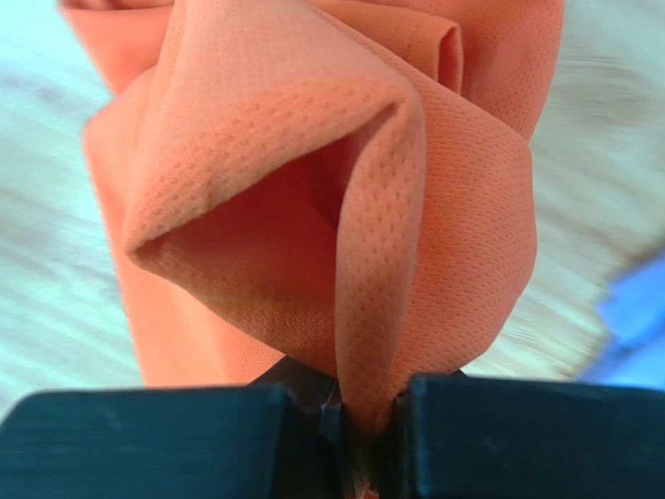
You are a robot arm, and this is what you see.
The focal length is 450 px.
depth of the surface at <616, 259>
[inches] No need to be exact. 9 inches.
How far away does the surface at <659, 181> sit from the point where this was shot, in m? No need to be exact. 0.21 meters.
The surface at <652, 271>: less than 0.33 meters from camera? Yes.
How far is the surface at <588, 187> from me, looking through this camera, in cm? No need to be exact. 21 centimeters.
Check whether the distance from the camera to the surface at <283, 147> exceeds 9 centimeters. No.
